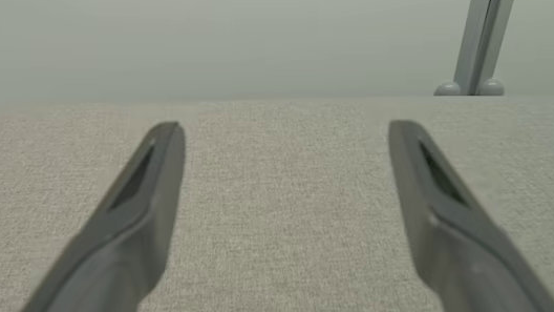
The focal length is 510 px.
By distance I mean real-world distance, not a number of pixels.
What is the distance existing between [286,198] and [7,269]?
15.8cm

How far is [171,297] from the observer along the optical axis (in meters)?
0.262

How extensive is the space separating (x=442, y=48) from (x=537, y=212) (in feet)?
1.555

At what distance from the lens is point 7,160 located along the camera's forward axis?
37.0 centimetres

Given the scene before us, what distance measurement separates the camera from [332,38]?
2.342 ft

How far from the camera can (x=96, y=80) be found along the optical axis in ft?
2.378

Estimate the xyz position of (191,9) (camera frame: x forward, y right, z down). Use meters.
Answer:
(0.676, -0.115, -0.195)

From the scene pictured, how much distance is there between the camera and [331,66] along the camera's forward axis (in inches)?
29.13

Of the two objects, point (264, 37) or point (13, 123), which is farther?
point (264, 37)

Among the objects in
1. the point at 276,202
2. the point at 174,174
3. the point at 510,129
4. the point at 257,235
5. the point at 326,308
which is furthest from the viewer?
the point at 510,129

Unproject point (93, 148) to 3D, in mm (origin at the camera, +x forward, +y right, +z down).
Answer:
(380, -133, -6)

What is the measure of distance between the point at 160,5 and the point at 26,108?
0.884 ft

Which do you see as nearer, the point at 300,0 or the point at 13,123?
the point at 13,123

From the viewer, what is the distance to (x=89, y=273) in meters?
0.074

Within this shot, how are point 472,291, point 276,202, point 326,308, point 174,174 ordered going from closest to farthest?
point 472,291 < point 174,174 < point 326,308 < point 276,202

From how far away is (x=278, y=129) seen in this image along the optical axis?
1.316 feet

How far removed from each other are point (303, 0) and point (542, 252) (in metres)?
0.488

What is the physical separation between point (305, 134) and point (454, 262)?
0.320 m

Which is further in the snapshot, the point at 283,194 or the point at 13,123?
the point at 13,123

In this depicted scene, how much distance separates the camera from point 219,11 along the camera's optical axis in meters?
0.680

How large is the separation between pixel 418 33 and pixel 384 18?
0.058m

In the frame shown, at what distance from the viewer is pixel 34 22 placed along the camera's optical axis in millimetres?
671

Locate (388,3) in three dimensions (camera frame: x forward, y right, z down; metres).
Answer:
(0.690, 0.155, -0.211)
